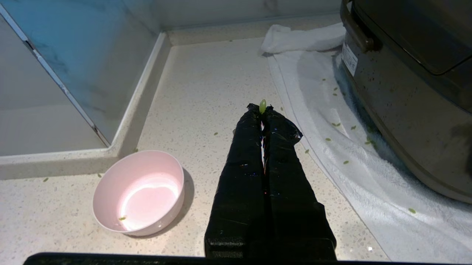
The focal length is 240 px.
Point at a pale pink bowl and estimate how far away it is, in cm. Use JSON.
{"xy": [138, 196], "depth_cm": 34.6}
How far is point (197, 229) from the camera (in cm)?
31.2
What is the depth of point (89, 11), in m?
0.335
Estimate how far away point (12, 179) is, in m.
0.393
